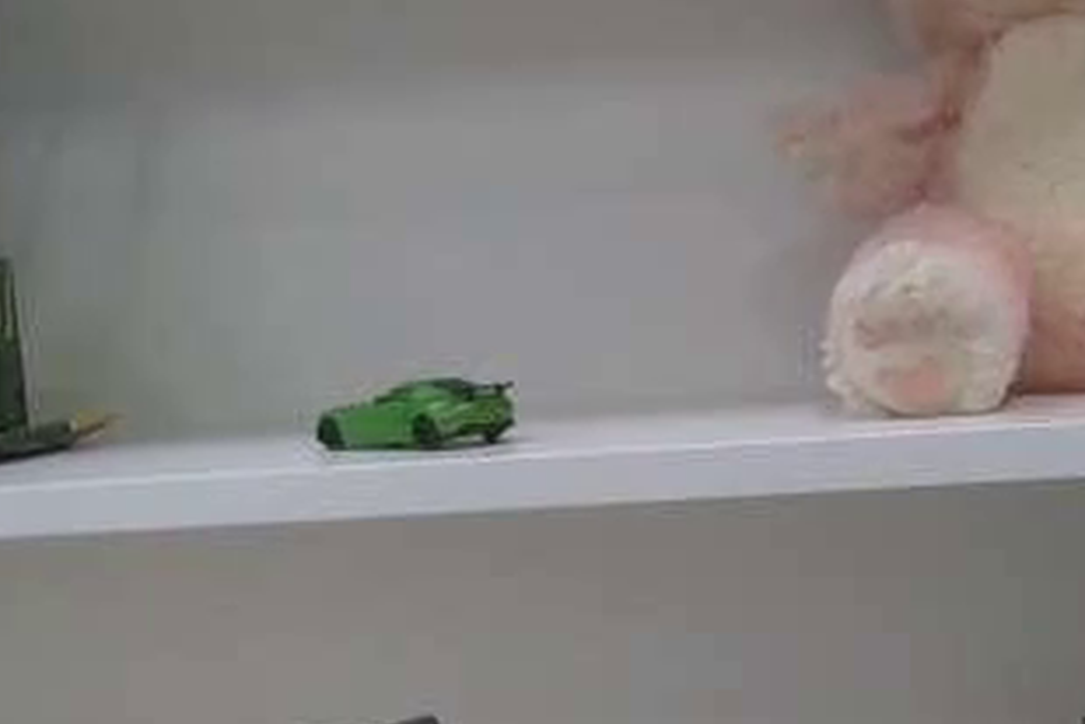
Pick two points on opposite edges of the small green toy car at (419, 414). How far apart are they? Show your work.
Actual size ≈ 7.4 cm
Edges: (323, 414), (512, 414)
Size in pixels = 512 - 323 = 189 px
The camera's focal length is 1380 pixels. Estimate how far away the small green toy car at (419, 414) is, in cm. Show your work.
Distance from the camera = focal length * actual size / size in pixels = 1380 * 7.4 / 189 = 54.0 cm
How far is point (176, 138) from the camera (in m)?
0.702
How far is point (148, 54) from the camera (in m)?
0.699
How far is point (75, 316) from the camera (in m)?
0.717
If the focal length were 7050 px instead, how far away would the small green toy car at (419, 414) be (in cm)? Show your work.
Distance from the camera = focal length * actual size / size in pixels = 7050 * 7.4 / 189 = 276.0 cm
